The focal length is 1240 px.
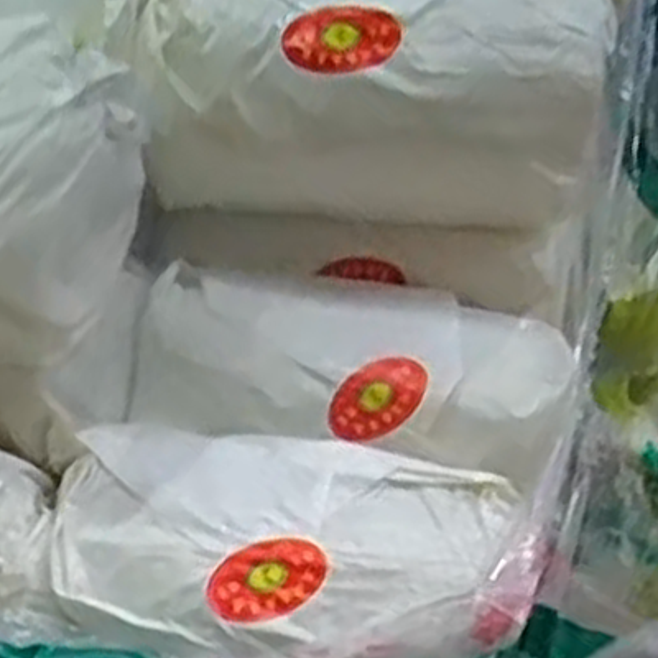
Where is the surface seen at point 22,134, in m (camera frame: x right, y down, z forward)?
(-0.110, -0.070, 0.443)

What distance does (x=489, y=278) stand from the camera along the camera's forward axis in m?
0.578

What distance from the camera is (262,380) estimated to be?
526mm

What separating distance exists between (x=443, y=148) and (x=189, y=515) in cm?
18.2

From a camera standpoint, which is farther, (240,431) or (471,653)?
(240,431)

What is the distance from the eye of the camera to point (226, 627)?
1.525 ft

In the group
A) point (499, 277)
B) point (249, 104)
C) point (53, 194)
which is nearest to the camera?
point (53, 194)

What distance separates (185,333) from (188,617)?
0.130 m

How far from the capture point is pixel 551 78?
524 millimetres

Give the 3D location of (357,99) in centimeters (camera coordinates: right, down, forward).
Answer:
(1.1, -9.3, 51.6)

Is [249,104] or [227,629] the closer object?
[227,629]

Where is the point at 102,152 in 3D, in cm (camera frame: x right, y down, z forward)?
(-8.7, -6.8, 47.5)

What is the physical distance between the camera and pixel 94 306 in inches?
20.26

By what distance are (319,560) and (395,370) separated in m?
0.096

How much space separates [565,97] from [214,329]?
0.175m

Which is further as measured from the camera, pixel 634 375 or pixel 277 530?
pixel 634 375

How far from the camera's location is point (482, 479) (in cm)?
50.7

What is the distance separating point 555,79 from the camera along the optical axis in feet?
1.719

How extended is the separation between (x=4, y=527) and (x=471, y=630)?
183mm

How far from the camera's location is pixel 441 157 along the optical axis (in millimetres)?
525

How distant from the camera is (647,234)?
0.629 m

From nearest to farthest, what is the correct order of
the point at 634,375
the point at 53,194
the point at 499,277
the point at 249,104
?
1. the point at 53,194
2. the point at 249,104
3. the point at 499,277
4. the point at 634,375

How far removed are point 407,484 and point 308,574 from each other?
0.194ft
